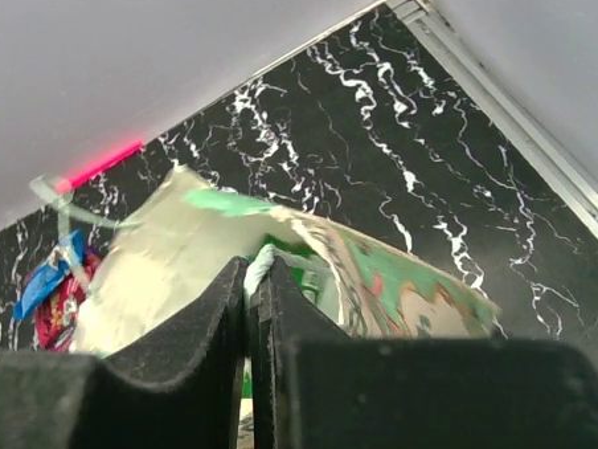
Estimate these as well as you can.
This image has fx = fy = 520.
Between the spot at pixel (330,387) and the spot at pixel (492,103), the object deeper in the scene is the spot at pixel (492,103).
